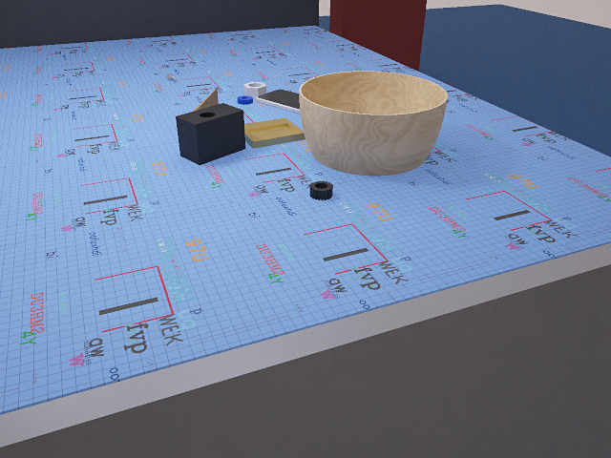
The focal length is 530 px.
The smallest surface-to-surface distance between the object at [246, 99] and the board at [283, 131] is 122 millimeters.
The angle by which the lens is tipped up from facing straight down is 59 degrees.
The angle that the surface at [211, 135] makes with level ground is 90 degrees.
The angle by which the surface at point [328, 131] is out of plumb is 6 degrees.
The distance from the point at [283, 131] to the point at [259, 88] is 194 millimeters.
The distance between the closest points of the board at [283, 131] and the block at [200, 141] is 11 millimeters.
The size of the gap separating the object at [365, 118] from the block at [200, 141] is 81 millimeters.
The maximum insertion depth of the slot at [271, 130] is 5 millimeters.
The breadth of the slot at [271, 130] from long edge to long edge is 38 millimeters.
